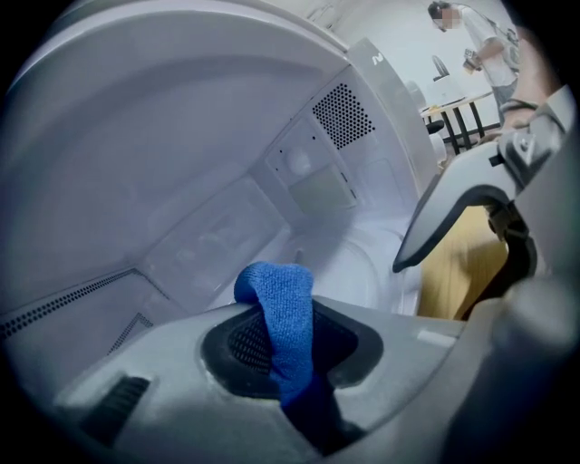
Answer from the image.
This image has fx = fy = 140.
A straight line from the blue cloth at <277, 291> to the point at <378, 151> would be 159 millimeters long.
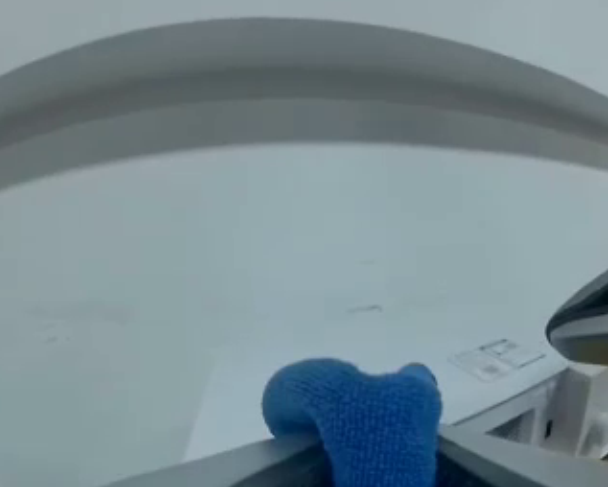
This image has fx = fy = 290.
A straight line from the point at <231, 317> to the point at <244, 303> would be 38 millimeters long.
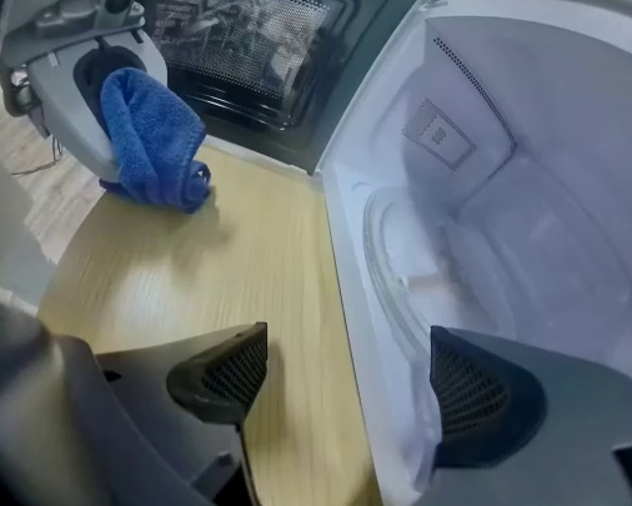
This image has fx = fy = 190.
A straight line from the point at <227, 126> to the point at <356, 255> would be 209 millimeters long.
